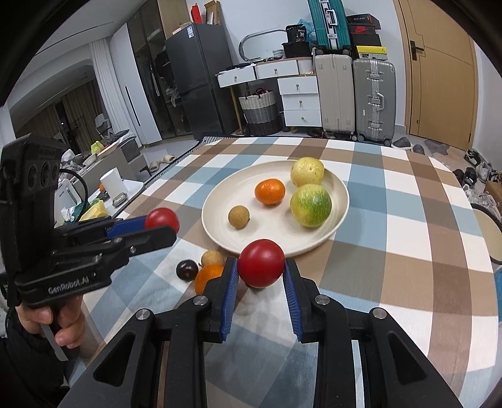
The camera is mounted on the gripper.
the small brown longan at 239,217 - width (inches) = 1.1
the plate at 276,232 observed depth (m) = 0.248
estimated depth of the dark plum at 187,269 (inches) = 8.1
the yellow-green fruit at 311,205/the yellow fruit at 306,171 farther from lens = yellow fruit
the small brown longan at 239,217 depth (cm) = 24.9
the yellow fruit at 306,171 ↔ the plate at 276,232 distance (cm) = 9.8
